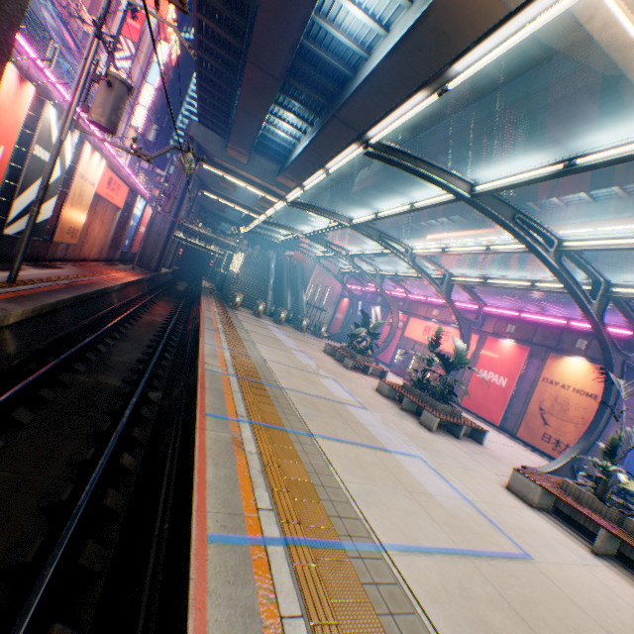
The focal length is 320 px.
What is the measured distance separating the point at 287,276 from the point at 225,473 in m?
33.5

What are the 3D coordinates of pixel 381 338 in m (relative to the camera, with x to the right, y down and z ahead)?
(5.68, 1.87, 27.77)

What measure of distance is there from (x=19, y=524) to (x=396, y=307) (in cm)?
2312

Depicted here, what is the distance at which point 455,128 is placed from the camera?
20922 millimetres

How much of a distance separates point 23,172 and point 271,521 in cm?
1255

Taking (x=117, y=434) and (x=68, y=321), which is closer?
(x=117, y=434)

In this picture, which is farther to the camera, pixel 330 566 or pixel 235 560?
pixel 330 566

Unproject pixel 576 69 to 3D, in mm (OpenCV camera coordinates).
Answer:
(11492, -10964, 14062)

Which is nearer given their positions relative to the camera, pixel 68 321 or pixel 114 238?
pixel 68 321

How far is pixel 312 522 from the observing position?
4289 millimetres

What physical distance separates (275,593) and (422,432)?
340 inches

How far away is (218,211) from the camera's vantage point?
66.2 m

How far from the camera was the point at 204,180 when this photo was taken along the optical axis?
4481 cm

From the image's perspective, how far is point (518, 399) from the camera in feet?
51.9

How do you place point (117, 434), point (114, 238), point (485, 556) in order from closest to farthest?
point (485, 556)
point (117, 434)
point (114, 238)

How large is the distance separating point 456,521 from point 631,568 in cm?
426

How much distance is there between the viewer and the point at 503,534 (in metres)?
5.89

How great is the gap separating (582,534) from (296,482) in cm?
720

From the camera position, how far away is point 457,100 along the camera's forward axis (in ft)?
56.2

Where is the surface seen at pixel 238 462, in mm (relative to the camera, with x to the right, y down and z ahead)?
(-1257, 2316, 5059)

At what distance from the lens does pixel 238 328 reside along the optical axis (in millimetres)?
17594

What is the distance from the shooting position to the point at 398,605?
3.50 m

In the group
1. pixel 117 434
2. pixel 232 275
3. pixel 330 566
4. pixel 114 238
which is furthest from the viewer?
pixel 232 275
